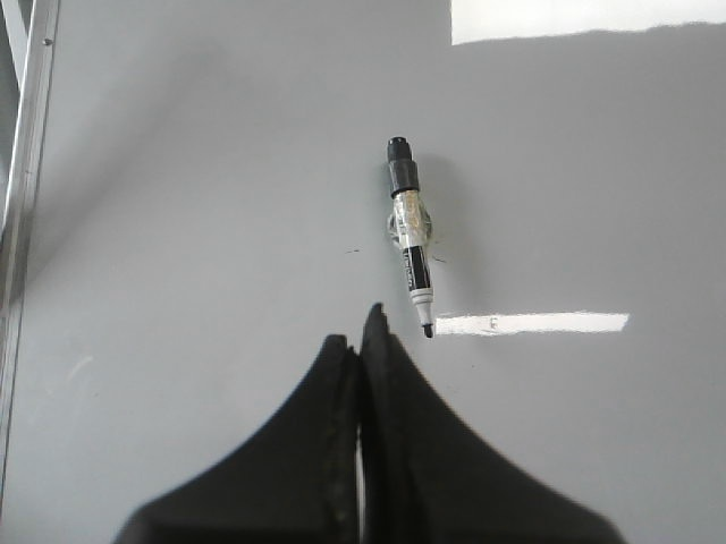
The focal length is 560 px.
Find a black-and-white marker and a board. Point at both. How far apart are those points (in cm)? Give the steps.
Black-and-white marker: pixel (410, 236), depth ≈ 34.5 cm
Board: pixel (183, 170), depth ≈ 40.7 cm
Difference in the image plane ≈ 16.7 cm
Depth difference = 40.7 - 34.5 = 6.2 cm
Straight-line distance = √(difference in the image plane² + depth difference²) = √(16.7² + 6.2²) = 17.8 cm
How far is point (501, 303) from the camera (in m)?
0.375
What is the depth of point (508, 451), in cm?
34.7
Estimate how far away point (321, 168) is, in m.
0.401
